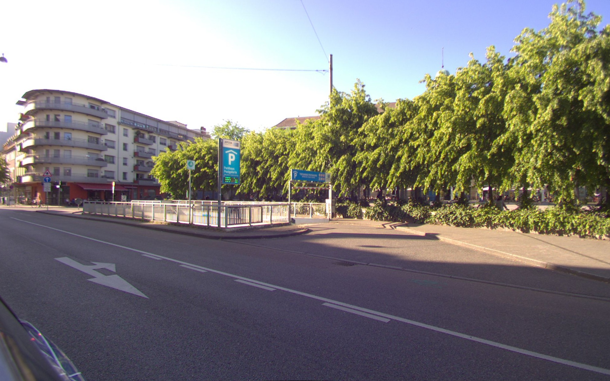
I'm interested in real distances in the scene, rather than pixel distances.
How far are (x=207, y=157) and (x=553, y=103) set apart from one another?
1152 inches

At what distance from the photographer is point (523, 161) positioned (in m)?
11.9

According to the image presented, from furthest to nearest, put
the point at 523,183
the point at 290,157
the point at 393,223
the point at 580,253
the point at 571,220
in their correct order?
the point at 290,157, the point at 393,223, the point at 523,183, the point at 571,220, the point at 580,253

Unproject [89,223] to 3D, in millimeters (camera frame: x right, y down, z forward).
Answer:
(-12571, 2002, 18909)

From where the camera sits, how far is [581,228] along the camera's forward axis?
1087cm

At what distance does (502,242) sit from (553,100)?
184 inches

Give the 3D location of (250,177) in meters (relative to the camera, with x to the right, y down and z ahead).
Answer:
(-4.51, -1.09, 28.80)

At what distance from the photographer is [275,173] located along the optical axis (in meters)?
26.0

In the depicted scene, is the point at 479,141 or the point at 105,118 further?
the point at 105,118

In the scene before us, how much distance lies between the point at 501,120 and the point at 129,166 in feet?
216

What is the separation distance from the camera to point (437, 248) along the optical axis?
9611mm

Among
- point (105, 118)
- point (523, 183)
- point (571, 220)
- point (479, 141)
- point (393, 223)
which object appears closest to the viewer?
point (571, 220)

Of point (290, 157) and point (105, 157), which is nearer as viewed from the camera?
point (290, 157)

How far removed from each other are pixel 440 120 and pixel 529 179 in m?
4.06

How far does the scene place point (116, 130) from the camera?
60.3 meters

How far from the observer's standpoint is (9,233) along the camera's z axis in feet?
43.0

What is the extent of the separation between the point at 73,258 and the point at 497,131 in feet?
48.2

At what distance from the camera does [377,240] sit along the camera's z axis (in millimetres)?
11328

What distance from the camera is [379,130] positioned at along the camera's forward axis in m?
16.6

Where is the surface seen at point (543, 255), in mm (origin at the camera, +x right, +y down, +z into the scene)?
(6127, 1615, 7993)

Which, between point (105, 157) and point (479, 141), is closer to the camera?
point (479, 141)

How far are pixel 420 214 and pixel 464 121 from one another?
487cm

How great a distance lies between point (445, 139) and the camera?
13.8 m
